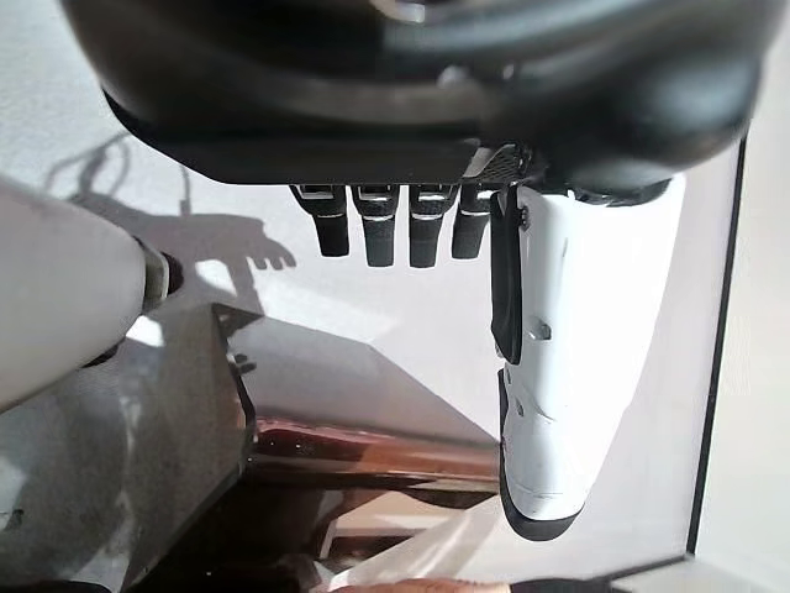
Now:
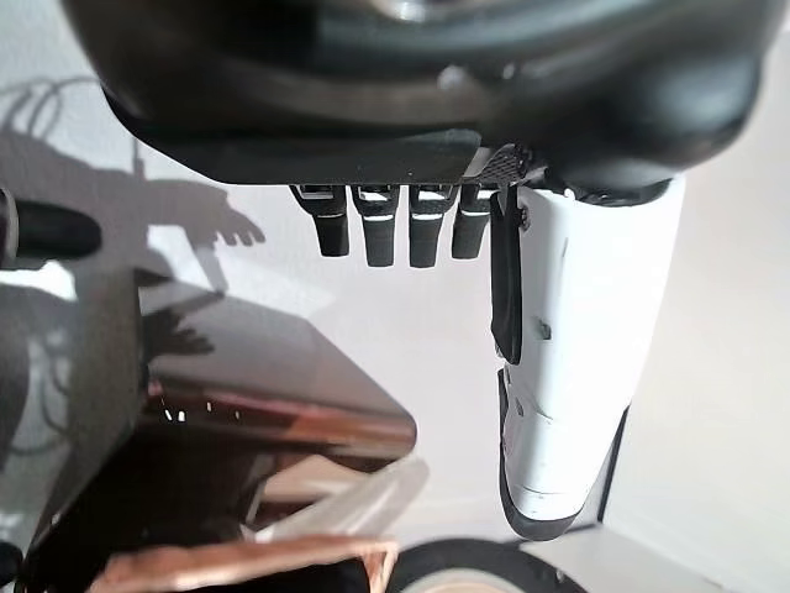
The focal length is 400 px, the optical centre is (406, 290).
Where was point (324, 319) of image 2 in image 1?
[385, 343]
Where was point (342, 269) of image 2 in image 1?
[396, 296]
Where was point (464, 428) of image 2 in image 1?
hidden
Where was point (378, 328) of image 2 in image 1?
[436, 353]
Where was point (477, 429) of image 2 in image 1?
hidden
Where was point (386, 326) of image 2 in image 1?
[445, 351]
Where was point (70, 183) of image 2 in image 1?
[143, 234]
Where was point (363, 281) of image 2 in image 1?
[418, 306]
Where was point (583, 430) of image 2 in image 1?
on the gripper
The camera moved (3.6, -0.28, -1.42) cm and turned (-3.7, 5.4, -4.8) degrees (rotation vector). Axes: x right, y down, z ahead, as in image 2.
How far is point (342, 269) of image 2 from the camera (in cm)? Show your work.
Same point in image 1: (396, 296)
Lens distortion: small
Without the rotation = (396, 296) rotated by (3.7, -5.4, 4.8) degrees = (359, 268)
Shift in x = 359 - 342 = 17 px
Pixels from centre = 359 - 406 = -47 px
Depth = (focal length * move right - pixels from centre * move ahead) / shift = (400 * 3.6 - (-47) * (-1.42)) / 17 = (1440 - 66.74) / 17 = 1373.26 / 17 = 80.8 cm
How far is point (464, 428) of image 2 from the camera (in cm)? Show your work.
Same point in image 1: hidden, so can't triangulate
Estimated depth ≈ 108.6 cm
